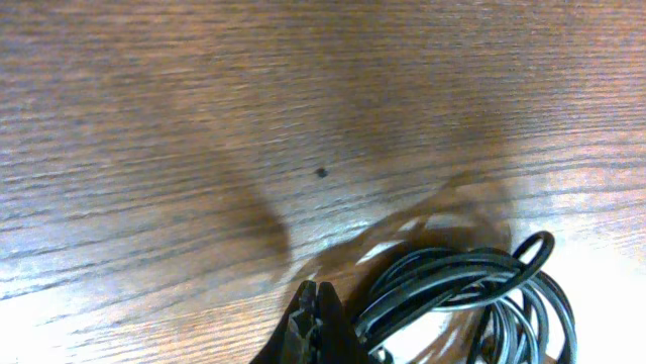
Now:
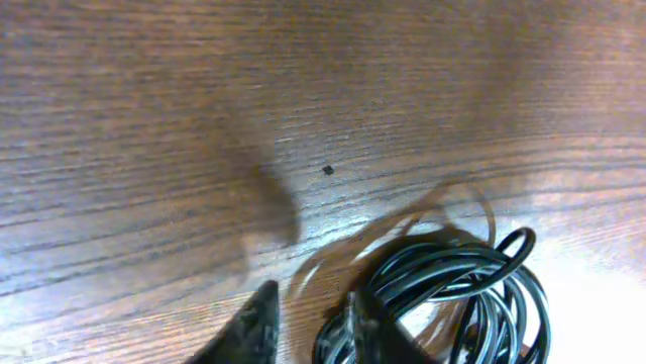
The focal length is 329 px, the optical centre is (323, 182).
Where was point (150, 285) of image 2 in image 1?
[140, 292]
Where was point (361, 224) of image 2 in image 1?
[361, 229]
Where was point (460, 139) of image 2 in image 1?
[467, 136]
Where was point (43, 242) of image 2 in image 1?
[30, 248]
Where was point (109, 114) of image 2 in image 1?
[88, 119]
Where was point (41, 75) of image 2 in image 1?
[18, 81]
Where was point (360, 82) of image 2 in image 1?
[352, 78]
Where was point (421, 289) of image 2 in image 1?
[426, 297]
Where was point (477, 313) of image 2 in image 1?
[493, 323]
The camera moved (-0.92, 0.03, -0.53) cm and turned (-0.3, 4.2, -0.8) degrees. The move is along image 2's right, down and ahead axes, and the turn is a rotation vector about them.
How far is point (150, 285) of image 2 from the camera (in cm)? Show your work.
In image 1: (140, 292)
Lens distortion: small
Corrected for the turn = (140, 292) rotated by (0.3, -4.2, 0.8) degrees = (106, 292)
Parallax in x = 106 - 150 = -44 px
Pixels from centre = 106 - 323 = -217 px
Depth = (focal length · move right - pixels from centre · move ahead) / parallax = (329 · (-0.92) - (-217) · (-0.53)) / (-44) = (-302.68 - 115.01) / (-44) = -417.69 / (-44) = 9.5 cm
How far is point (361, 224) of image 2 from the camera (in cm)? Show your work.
In image 1: (361, 229)
Lens distortion: small
Corrected for the turn = (361, 229) rotated by (0.3, -4.2, 0.8) degrees = (336, 227)
Parallax in x = 336 - 361 = -25 px
Pixels from centre = 336 - 323 = 13 px
Depth = (focal length · move right - pixels from centre · move ahead) / parallax = (329 · (-0.92) - 13 · (-0.53)) / (-25) = (-302.68 - (-6.89)) / (-25) = -295.79 / (-25) = 11.8 cm
